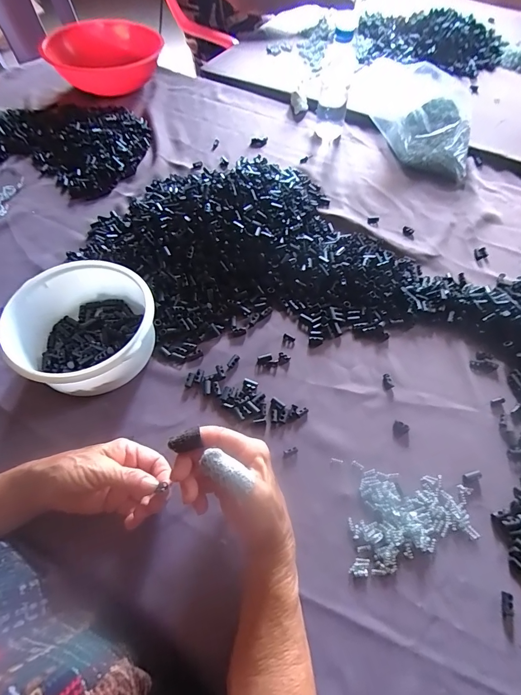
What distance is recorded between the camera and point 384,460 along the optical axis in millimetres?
401

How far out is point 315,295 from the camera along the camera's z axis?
504 millimetres

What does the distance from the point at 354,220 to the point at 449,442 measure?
371mm

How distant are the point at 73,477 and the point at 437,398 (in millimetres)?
416

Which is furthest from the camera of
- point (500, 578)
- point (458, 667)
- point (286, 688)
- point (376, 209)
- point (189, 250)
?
point (376, 209)

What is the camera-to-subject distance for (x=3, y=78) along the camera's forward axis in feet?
2.660

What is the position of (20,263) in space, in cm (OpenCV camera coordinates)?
(-36.0, -12.5, 52.9)

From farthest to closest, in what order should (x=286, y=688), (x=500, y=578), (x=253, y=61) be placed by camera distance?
1. (x=253, y=61)
2. (x=500, y=578)
3. (x=286, y=688)

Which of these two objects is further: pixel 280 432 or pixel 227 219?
pixel 227 219

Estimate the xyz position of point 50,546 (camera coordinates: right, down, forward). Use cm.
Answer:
(-20.5, 19.4, 34.5)

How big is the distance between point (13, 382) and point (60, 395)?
0.216ft

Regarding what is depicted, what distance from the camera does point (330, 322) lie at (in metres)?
0.486

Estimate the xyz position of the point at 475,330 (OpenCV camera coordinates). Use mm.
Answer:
(294, -23, 482)

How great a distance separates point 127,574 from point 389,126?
33.02 inches

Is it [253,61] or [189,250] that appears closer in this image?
[189,250]

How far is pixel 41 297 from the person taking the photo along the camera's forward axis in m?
0.438

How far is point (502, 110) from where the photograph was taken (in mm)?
764

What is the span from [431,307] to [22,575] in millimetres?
540

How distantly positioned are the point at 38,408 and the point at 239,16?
44.98 inches

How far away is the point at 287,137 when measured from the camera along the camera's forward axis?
0.733m

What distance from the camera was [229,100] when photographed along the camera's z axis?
0.789 metres

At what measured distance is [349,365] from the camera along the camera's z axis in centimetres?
46.3

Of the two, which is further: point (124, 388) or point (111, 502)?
point (124, 388)
